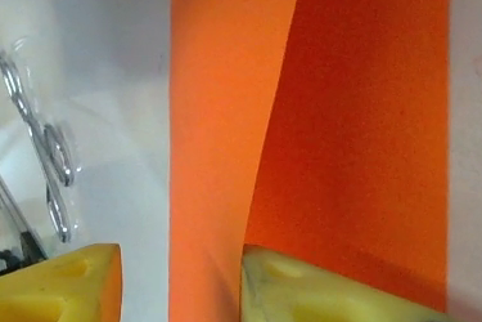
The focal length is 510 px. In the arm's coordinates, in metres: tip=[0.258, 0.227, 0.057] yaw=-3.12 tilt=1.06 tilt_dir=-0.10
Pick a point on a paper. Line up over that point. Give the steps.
Paper: pixel (229, 99)
Where the gripper would land: (347, 203)
Gap right in the picture ≈ -0.041 m
Gap up in the picture ≈ 0.012 m
Picture right, in the arm's axes = (cos(yaw), sin(yaw)) = (cos(-3.12), sin(-3.12)) = (-1.000, -0.022)
Picture up, in the arm's axes = (-sin(yaw), cos(yaw)) = (0.022, -1.000)
Move = gap right × picture right + gap up × picture up = -0.041 × (-1.000, -0.022) + 0.012 × (0.022, -1.000) = (0.041, -0.011) m
Target = tip + move = (0.258, 0.227) + (0.041, -0.011) = (0.299, 0.216) m
Distance to move = √(0.041² + (-0.011)²) = 0.042 m
Lined up before the move (within 0.02 m)? 0.042 ≥ 0.02, so no
